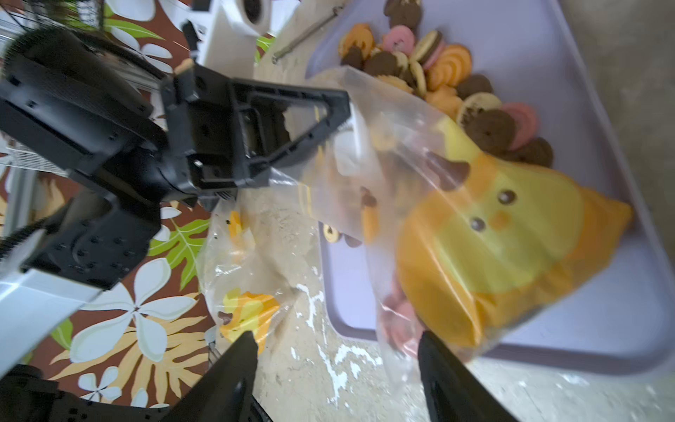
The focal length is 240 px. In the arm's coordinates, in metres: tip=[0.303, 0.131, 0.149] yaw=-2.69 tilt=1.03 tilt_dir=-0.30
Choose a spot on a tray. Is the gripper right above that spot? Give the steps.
Tray: pixel (608, 330)
Where the gripper would land: (415, 321)
Offset right in the image ≈ 0.067 m
Offset up in the image ≈ -0.004 m
Image right, in the arm's axes = (cos(yaw), sin(yaw)) = (cos(-2.69), sin(-2.69)) = (-0.900, -0.436)
Image up, in the arm's axes = (-sin(yaw), cos(yaw)) = (0.436, -0.900)
Move = offset right × image right + offset up × image up = 0.067 × (-0.900, -0.436) + (-0.004) × (0.436, -0.900) = (-0.062, -0.026) m
Target = tip + move = (0.303, 0.131) + (-0.062, -0.026) = (0.241, 0.105) m
Length of the move = √((-0.062)² + (-0.026)²) = 0.067 m
Lined up (within 0.02 m)? 0.067 ≥ 0.02, so no
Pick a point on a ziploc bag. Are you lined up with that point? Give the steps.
Ziploc bag: pixel (486, 235)
Where the gripper would land: (415, 321)
Offset right in the image ≈ 0.034 m
Offset up in the image ≈ 0.042 m
Image right, in the arm's axes = (cos(yaw), sin(yaw)) = (cos(-2.69), sin(-2.69)) = (-0.900, -0.436)
Image up, in the arm's axes = (-sin(yaw), cos(yaw)) = (0.436, -0.900)
Move = offset right × image right + offset up × image up = 0.034 × (-0.900, -0.436) + 0.042 × (0.436, -0.900) = (-0.012, -0.053) m
Target = tip + move = (0.303, 0.131) + (-0.012, -0.053) = (0.291, 0.078) m
Length of the move = √((-0.012)² + (-0.053)²) = 0.054 m
Lined up (within 0.02 m)? 0.054 ≥ 0.02, so no
